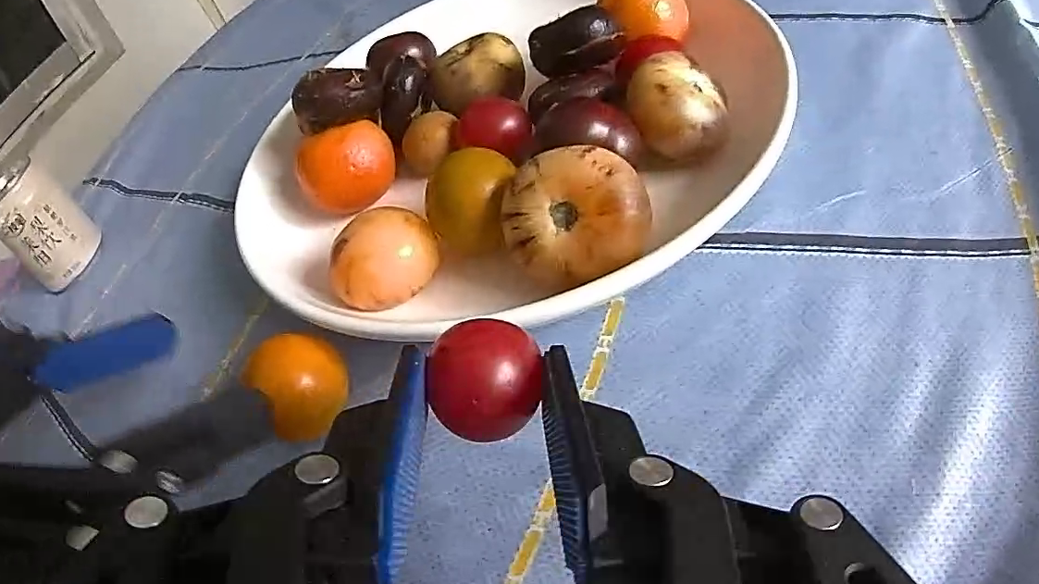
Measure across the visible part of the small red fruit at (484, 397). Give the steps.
Physical size ≈ 2.7 cm
Endpoints: (484, 319), (484, 442)
Size in the image = 442 − 319 = 123 px
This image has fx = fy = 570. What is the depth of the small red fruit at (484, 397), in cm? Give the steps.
Depth = focal length × physical size / size in the image = 570 × 2.7 / 123 = 12.5 cm
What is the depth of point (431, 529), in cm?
15.5
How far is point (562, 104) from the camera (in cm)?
20.2
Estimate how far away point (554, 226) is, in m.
0.172
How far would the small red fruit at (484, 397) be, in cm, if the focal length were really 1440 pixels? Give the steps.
Depth = focal length × physical size / size in the image = 1440 × 2.7 / 123 = 31.6 cm
